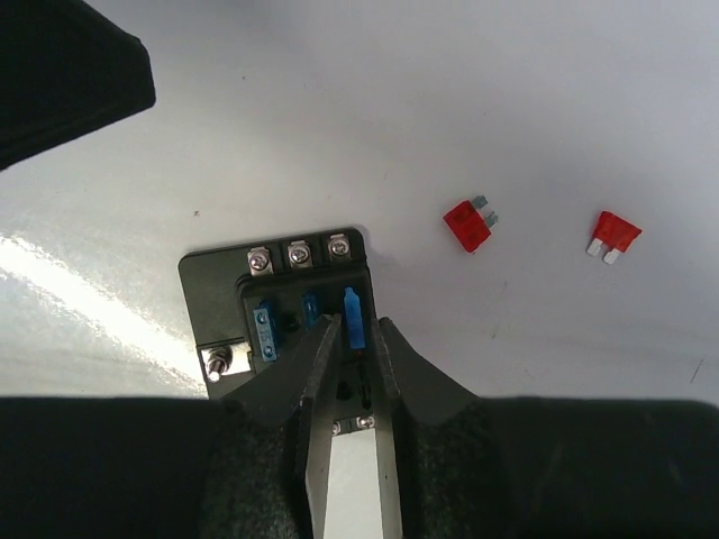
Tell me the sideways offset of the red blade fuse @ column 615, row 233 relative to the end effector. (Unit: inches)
right 4.5 in
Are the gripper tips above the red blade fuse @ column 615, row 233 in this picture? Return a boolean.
false
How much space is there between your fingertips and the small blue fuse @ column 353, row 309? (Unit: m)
0.008 m
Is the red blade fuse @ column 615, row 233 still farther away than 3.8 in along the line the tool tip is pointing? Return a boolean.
false
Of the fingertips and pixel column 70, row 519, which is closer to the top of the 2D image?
the fingertips
